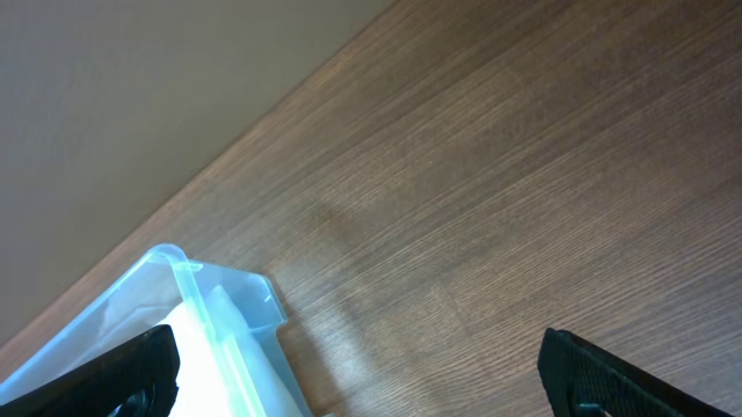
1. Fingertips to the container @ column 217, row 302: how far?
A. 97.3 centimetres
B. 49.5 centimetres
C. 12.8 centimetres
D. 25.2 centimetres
D.
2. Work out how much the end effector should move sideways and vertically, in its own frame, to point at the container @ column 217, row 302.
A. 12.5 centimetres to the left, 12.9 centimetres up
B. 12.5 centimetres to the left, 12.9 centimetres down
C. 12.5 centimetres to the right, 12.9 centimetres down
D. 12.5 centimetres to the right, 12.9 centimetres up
B.
